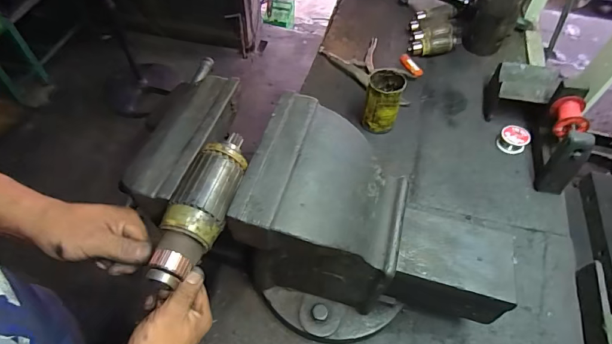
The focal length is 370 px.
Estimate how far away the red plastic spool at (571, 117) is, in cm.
67.7
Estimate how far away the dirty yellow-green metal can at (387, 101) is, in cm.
78.4
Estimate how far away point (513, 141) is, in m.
0.77
